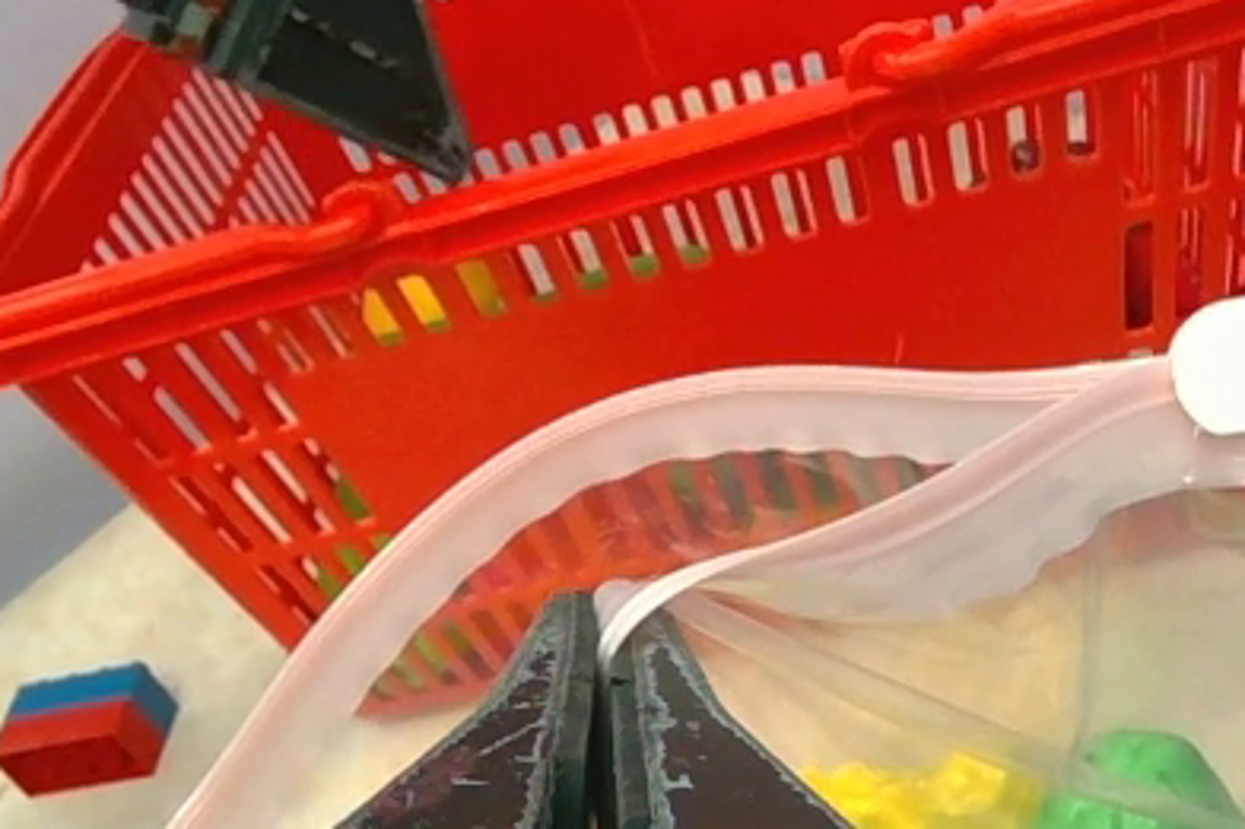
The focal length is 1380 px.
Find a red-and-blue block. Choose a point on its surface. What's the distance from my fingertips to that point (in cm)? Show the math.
Where the fingertips would meet: pixel (608, 621), depth: about 14.9 cm
Red-and-blue block: pixel (87, 722), depth: about 57.8 cm
Ahead = object depth - fingertip depth = 57.8 - 14.9 = 42.9 cm
Right of the fingertips: about -23.2 cm
Down from the fingertips: about 10.2 cm
Distance = sqrt(ahead^2 + right^2 + down^2) = sqrt(42.9^2 + (-23.2)^2 + 10.2^2) = 49.8 cm
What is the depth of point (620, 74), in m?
0.658
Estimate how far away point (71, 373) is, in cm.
40.6
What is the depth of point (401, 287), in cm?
41.1
